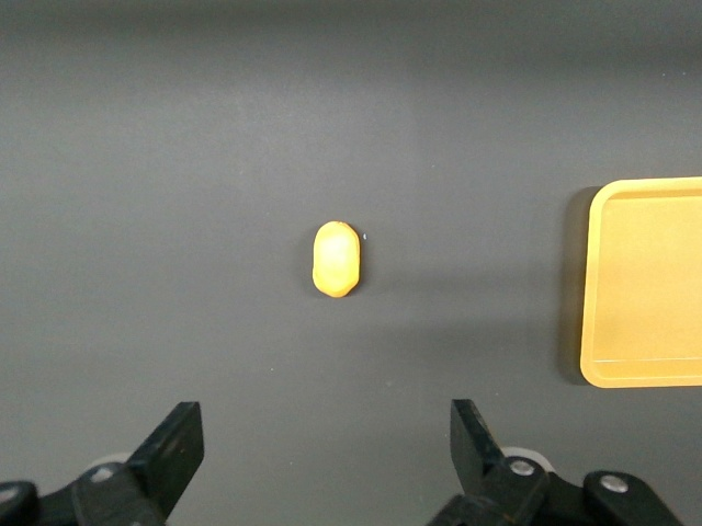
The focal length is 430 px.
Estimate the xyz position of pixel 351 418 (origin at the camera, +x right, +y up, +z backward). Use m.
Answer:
(-0.004, -0.210, -0.591)

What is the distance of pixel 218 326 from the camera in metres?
0.570

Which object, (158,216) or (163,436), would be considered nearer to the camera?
(163,436)

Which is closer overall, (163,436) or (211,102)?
(163,436)

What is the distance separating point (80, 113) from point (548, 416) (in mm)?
729

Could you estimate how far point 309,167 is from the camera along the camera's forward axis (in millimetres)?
528

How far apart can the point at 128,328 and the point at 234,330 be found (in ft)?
0.473

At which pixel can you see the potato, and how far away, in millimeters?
(337, 260), 492 millimeters

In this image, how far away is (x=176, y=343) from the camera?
57.6 cm

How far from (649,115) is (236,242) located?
0.531m

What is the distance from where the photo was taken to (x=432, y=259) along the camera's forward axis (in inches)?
21.52

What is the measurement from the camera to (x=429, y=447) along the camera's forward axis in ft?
1.958

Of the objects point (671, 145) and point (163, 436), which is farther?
point (671, 145)

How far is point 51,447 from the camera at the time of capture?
61.0 centimetres

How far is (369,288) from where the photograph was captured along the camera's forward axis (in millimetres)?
557

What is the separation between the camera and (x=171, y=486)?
0.415 ft

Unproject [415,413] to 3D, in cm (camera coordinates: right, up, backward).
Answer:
(8.4, -20.2, -58.8)

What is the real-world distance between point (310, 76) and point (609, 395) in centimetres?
57.2
